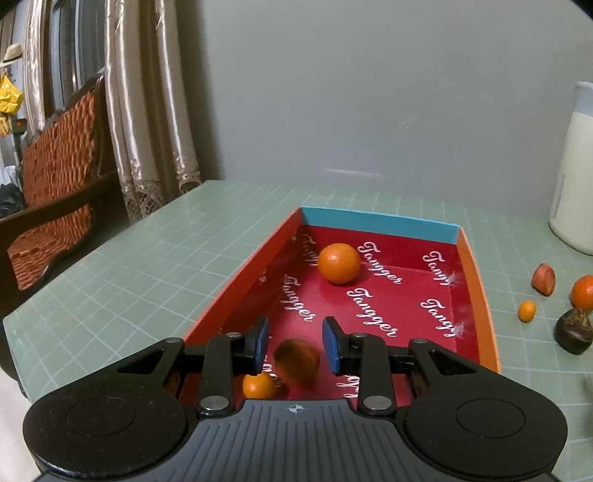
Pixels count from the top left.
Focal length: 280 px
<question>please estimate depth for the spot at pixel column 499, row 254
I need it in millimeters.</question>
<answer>280 mm.</answer>
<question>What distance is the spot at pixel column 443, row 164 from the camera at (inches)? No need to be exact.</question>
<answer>17 in.</answer>
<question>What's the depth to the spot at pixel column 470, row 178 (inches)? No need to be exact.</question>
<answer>16 in.</answer>
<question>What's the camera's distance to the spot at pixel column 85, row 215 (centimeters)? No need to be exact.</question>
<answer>65 cm.</answer>
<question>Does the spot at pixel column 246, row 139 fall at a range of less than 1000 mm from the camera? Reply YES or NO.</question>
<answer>YES.</answer>
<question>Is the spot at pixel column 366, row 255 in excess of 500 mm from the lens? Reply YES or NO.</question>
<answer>NO.</answer>
